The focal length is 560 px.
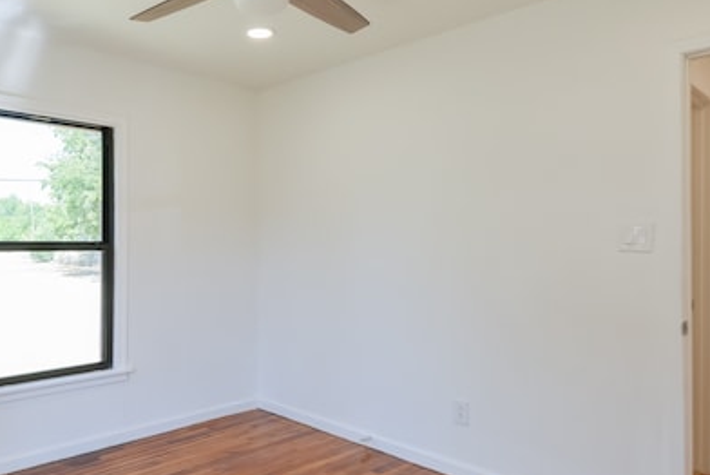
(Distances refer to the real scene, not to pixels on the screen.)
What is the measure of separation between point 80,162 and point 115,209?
0.37 metres

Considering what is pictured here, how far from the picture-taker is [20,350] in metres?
3.04

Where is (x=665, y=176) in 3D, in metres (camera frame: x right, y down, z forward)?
(1.31, -0.26, 2.66)

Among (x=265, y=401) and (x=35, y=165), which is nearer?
(x=35, y=165)

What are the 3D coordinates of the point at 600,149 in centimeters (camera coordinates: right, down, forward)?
(112, -41, 284)

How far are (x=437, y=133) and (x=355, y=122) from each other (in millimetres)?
639

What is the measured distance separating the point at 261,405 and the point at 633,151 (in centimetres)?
309

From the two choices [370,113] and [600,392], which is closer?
[600,392]

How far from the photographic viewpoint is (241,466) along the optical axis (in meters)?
3.21

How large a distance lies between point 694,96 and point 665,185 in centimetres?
102

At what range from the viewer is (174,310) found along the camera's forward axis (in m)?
3.82

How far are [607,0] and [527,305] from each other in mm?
1484

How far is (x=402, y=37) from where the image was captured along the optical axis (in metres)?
3.41

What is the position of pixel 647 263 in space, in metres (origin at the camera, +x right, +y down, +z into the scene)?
(1.26, 0.12, 2.70)

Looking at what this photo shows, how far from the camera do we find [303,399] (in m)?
4.08

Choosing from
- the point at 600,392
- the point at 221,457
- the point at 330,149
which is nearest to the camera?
the point at 600,392

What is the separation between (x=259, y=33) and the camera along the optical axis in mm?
2480

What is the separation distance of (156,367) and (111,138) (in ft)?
5.19

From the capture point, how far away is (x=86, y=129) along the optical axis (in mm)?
3395

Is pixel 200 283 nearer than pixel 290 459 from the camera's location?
No

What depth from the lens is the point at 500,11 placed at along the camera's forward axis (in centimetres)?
312

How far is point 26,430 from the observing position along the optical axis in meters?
3.02

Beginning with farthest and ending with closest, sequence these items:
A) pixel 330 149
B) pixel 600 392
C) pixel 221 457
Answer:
pixel 330 149 > pixel 221 457 > pixel 600 392
